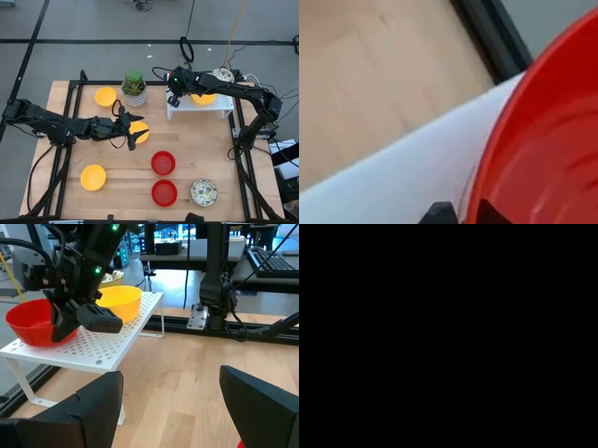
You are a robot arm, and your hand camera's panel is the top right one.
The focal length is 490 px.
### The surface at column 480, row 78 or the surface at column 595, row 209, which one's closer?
In this photo, of the surface at column 595, row 209 and the surface at column 480, row 78, the one closer to the camera is the surface at column 595, row 209.

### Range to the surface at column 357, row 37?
The surface at column 357, row 37 sits 27.7 centimeters from the camera.

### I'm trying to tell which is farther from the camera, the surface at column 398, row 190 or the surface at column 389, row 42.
Measured from the camera, the farther of the surface at column 398, row 190 and the surface at column 389, row 42 is the surface at column 389, row 42.

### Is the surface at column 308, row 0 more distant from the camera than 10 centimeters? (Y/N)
Y

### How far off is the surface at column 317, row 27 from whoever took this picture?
The z-distance from the camera to the surface at column 317, row 27 is 27.1 centimeters.

